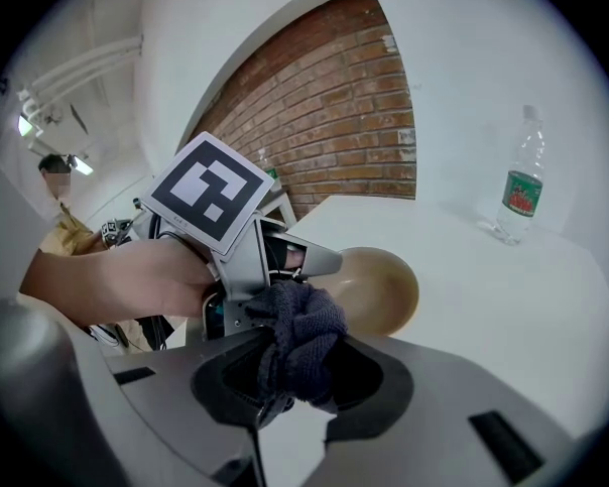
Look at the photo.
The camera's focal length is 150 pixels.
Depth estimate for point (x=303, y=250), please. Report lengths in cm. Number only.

13

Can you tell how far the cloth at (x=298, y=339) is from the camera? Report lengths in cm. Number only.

8

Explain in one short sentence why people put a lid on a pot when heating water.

A lid traps heat and steam, so the water boils faster.

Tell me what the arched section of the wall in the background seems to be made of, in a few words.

Reddish-brown bricks with mortar

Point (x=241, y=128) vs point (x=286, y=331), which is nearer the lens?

point (x=286, y=331)

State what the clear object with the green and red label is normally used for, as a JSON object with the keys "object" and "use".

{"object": "bottle", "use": "holding a drink"}

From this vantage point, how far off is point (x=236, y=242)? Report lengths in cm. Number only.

9

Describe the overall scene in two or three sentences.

A gripper holds a bunched dark cloth over a white table, with a round bowl and a bottle also on the table. Another gripper device with a black-and-white square marker is beside it, with a person's bare arm reaching in from the left. In the background are white walls, an arched section of brickwork and another person on the left.

